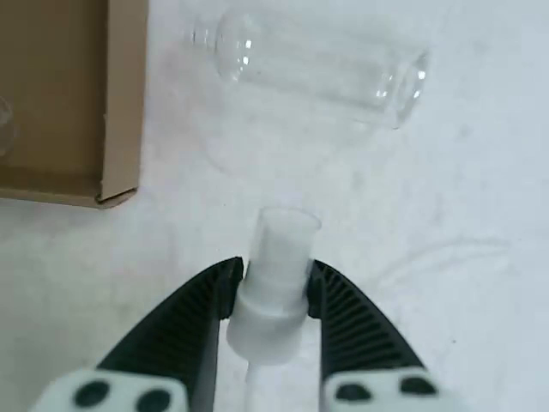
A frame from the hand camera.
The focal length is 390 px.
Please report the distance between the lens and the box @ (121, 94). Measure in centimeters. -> Around 18.1 cm.
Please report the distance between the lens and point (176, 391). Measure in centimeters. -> Around 7.2 cm.
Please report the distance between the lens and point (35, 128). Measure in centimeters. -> Around 21.5 cm.
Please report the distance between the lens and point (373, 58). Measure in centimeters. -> Around 20.7 cm.
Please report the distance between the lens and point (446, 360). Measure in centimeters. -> Around 25.0 cm.
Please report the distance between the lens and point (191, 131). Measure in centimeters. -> Around 21.6 cm.
